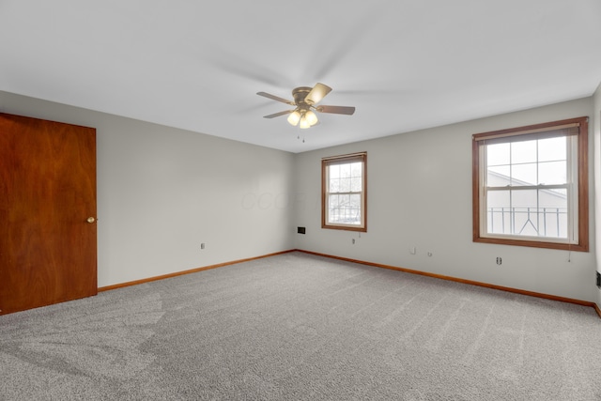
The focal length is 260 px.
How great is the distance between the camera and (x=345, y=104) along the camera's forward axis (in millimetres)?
3217

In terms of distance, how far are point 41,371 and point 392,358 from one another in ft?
8.28

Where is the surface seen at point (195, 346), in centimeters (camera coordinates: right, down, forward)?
(-87, 121, 216)

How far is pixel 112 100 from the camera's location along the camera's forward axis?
3121 millimetres

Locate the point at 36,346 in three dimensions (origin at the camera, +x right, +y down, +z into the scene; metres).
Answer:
(-2.17, 1.20, 2.15)

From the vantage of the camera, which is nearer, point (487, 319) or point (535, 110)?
point (487, 319)

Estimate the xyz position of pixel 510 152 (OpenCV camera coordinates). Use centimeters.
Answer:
(287, -65, 357)

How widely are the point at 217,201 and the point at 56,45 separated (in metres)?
3.04

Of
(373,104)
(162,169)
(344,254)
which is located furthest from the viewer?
(344,254)

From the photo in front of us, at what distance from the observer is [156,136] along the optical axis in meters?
4.02

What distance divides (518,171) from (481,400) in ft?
10.2

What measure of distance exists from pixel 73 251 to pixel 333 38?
12.1ft

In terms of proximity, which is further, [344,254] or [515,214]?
[344,254]

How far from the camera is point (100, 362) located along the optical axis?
1.93 meters

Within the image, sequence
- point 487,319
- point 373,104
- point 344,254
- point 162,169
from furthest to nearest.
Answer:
point 344,254 > point 162,169 > point 373,104 > point 487,319

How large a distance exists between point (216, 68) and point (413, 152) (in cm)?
337

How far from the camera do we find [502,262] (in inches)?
139

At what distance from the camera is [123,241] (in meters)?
3.68

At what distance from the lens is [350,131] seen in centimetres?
444

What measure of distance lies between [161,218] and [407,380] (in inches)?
150

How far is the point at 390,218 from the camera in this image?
4668mm

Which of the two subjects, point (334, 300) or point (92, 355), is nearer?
point (92, 355)

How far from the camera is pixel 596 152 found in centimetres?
284
